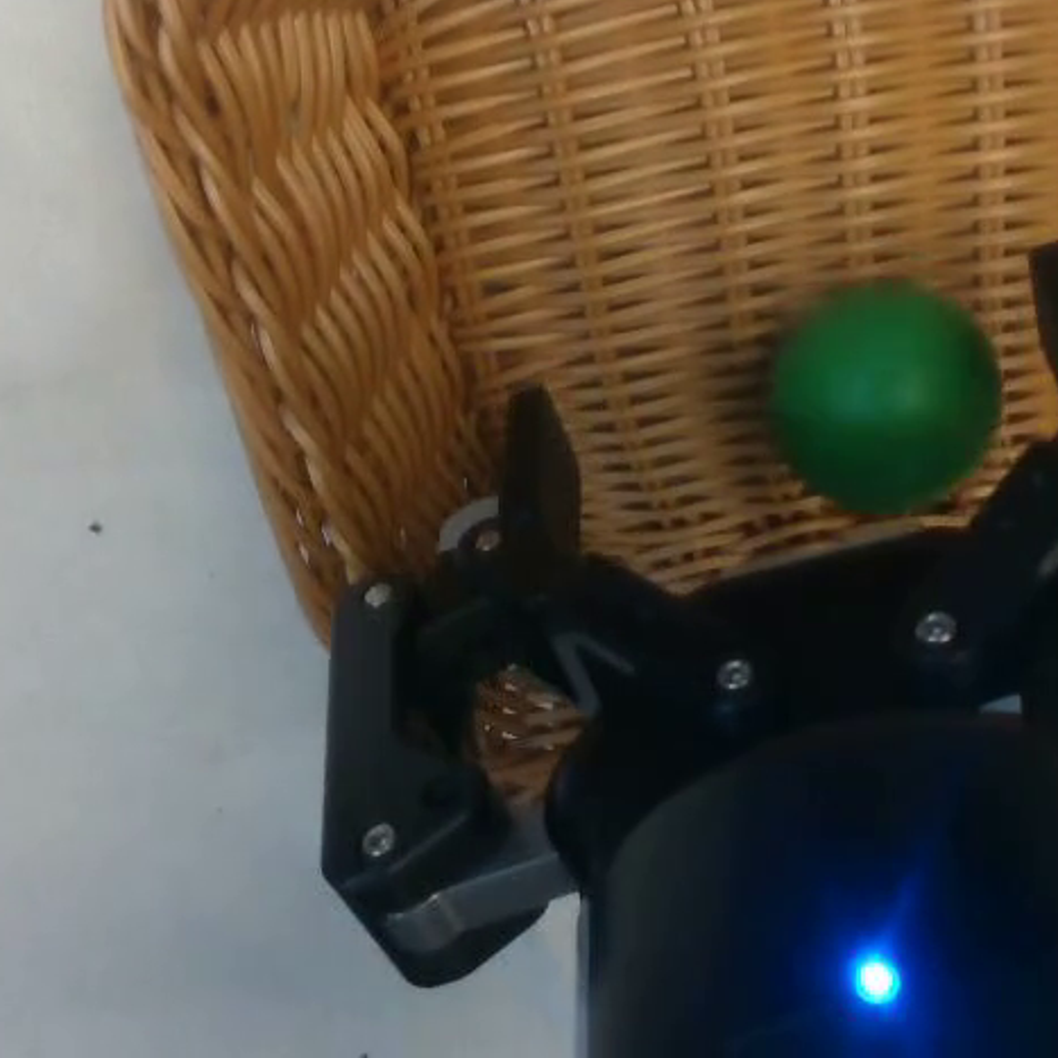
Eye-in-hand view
Which side of the frame, left or right, holds the green ball?
Answer: right
After a top-bottom mirror of this image, would the green ball sit in the left or right half?
Answer: right
